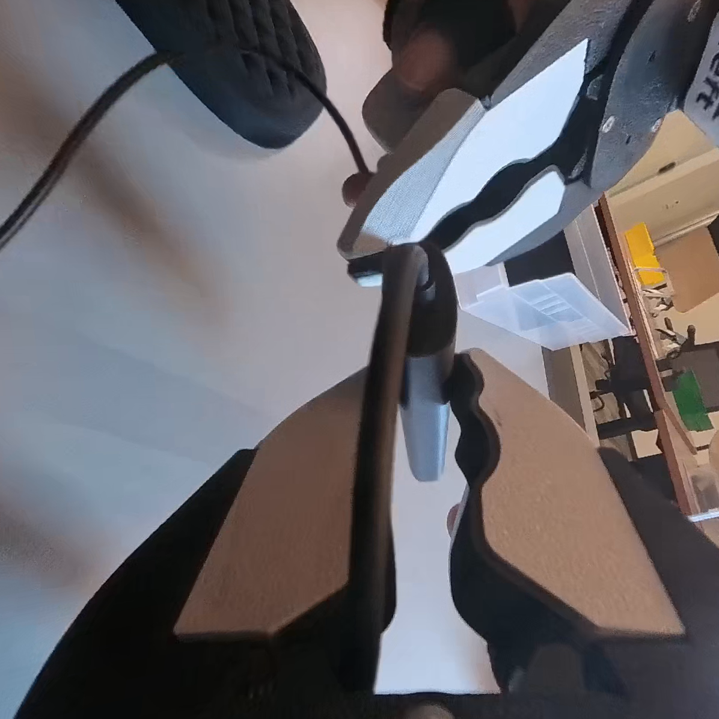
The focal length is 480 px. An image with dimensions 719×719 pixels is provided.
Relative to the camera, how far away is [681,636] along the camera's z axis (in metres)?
0.054

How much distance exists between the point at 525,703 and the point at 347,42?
48.1 cm

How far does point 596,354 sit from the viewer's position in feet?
12.847

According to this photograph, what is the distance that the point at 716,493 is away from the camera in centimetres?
156.5

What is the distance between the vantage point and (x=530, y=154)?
0.156 m

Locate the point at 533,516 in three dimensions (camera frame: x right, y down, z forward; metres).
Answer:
(0.029, 0.026, 0.074)

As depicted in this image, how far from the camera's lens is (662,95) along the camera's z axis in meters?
0.176

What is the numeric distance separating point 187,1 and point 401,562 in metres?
0.290

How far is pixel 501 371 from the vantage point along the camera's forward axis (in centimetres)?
11.6

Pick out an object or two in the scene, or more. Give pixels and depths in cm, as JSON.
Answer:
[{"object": "white table", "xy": [103, 318], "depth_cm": 18.6}]

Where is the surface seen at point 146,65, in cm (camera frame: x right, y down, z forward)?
(-8.8, -12.5, 23.9)

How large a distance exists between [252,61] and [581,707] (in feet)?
0.997

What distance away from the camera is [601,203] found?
2.119m

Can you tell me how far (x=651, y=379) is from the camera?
1.646 metres
